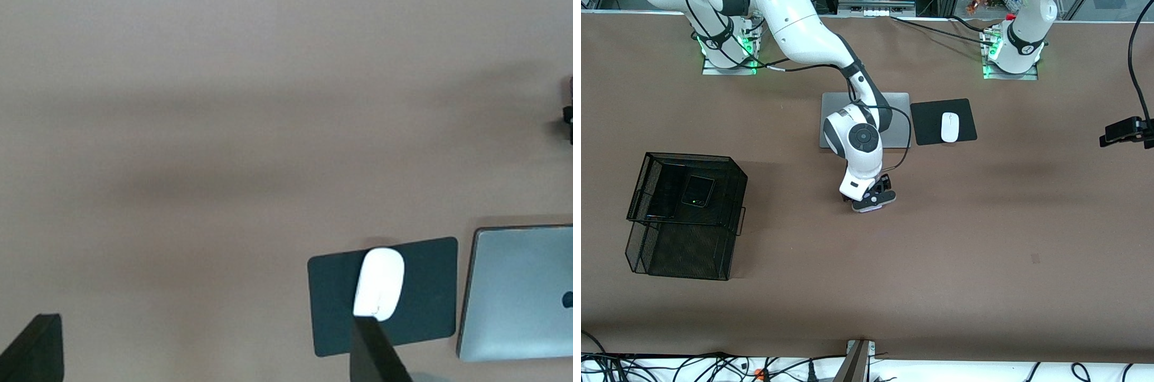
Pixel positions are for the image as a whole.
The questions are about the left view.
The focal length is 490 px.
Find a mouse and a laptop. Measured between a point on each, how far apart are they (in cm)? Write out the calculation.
Mouse: pixel (379, 283), depth ~ 64.9 cm
Laptop: pixel (549, 306), depth ~ 69.1 cm
Gap in the image plane ~ 26.1 cm
Depth gap = 69.1 - 64.9 = 4.2 cm
Distance = sqrt(gap in the image plane**2 + depth gap**2) = sqrt(26.1**2 + 4.2**2) = 26.4 cm
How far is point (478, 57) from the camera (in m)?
0.586
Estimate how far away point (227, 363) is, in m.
0.687
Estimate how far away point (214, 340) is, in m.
0.674
